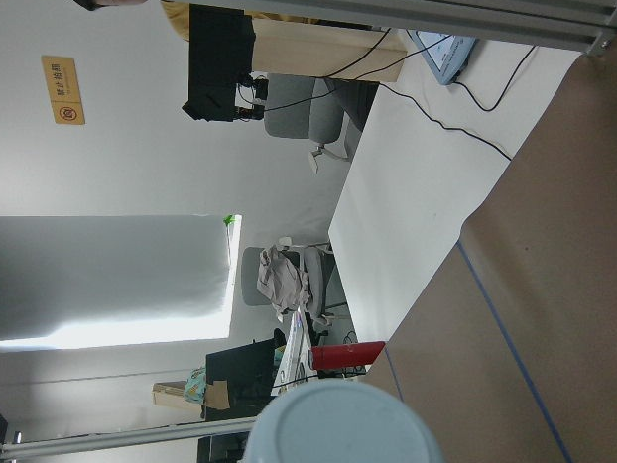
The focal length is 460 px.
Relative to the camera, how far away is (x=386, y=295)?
132.8 cm

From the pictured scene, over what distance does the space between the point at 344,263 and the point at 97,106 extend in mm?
1813

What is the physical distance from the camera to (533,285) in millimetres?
634

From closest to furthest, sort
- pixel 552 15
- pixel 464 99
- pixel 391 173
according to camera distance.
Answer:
pixel 552 15
pixel 464 99
pixel 391 173

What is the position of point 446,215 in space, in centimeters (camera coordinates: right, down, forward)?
(30.9, -3.5, 102.2)

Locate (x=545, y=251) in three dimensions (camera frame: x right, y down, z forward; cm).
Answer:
(31.7, 2.7, 61.3)

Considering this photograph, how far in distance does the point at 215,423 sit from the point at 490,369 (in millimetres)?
839

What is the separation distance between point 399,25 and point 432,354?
2.120ft

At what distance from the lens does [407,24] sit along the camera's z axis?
0.443m

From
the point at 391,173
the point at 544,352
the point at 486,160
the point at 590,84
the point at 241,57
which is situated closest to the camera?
the point at 590,84

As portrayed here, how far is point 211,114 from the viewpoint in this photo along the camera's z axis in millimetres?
1223

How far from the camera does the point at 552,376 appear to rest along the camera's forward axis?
606 mm

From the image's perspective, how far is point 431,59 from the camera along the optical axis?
1.017 m

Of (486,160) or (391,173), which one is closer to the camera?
(486,160)

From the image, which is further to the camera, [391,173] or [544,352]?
[391,173]

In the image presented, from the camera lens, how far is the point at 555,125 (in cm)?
58.9

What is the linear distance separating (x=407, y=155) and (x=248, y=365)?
4.501ft

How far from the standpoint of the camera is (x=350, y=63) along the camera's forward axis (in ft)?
3.867

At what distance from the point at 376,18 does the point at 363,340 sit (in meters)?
1.203

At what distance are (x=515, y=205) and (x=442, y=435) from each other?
471 mm

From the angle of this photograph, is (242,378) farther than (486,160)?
Yes

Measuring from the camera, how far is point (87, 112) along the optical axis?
2.607m

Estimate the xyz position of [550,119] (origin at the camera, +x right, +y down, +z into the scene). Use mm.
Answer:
(316, -147, 598)
